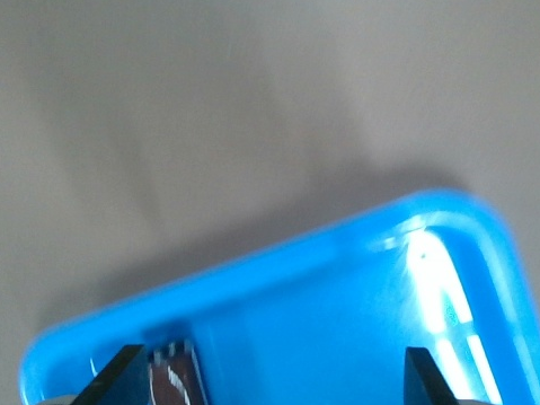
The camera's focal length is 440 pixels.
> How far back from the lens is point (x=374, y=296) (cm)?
Estimated at 22.7 cm.
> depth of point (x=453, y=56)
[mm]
Close to 207 mm.
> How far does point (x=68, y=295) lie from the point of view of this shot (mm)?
I'd say 258 mm.
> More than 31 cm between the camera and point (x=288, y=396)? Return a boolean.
False
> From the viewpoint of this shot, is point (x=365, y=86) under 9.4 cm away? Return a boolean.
False
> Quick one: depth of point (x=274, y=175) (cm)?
Roughly 23.0 cm.
